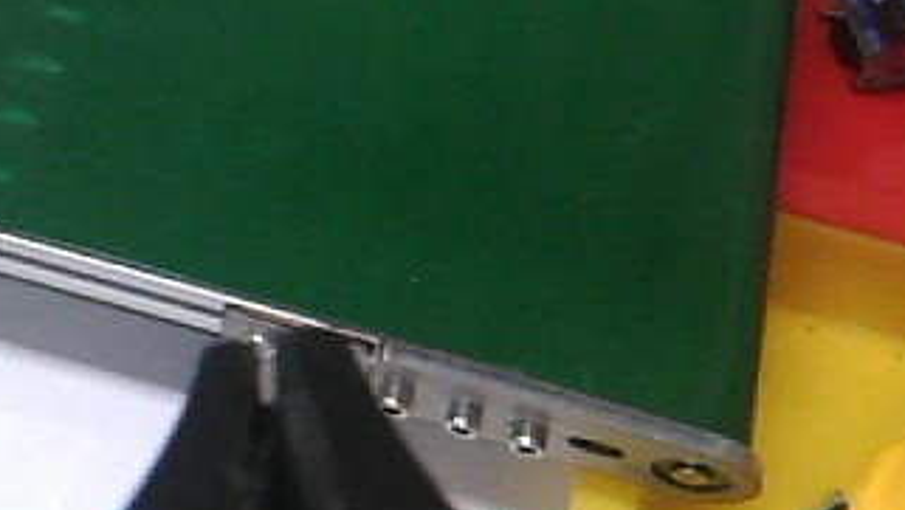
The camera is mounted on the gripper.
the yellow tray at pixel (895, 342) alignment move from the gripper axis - Right by 16.0 cm and down by 12.3 cm
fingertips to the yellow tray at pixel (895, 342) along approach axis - 21.8 cm
